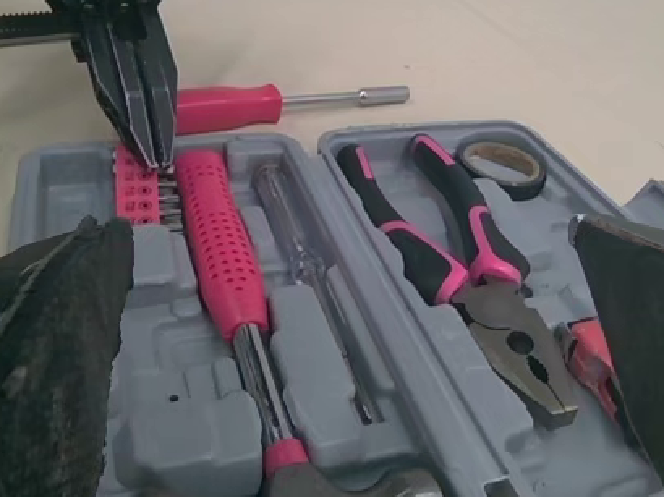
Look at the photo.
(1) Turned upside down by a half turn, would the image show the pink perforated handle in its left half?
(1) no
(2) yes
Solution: 1
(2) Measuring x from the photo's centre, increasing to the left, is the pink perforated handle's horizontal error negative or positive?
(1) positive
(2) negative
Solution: 1
